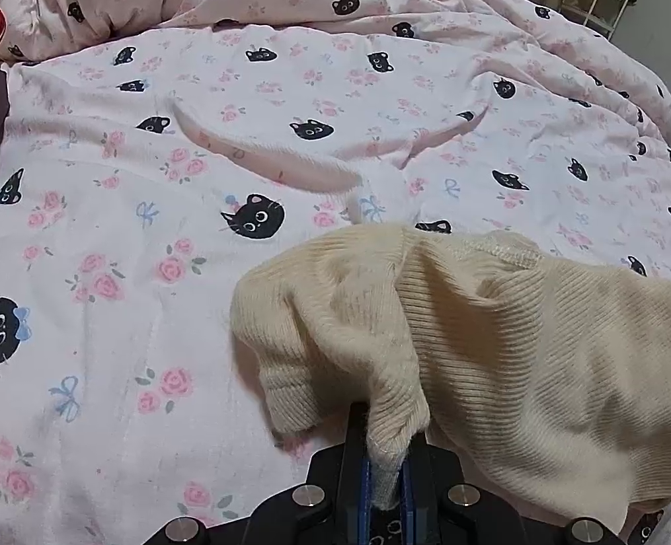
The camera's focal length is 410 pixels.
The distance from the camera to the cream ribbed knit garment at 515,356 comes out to 10.4 centimetres.
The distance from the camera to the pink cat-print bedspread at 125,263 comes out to 16.2 centimetres.
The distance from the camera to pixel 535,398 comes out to 10.8 centimetres.
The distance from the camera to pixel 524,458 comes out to 10.9 centimetres.
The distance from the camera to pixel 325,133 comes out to 29.2 centimetres.
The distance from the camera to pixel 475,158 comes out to 30.4 centimetres.
